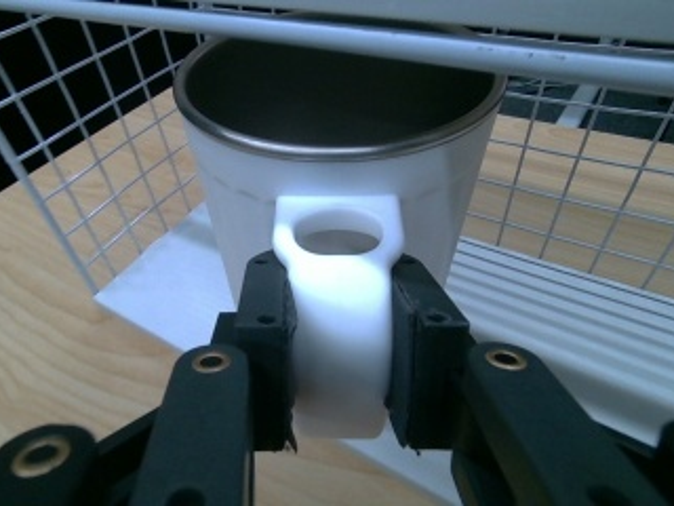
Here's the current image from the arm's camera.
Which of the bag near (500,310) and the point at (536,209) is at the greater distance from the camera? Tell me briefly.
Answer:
I can't spot any bag.
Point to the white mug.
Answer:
(335,178)
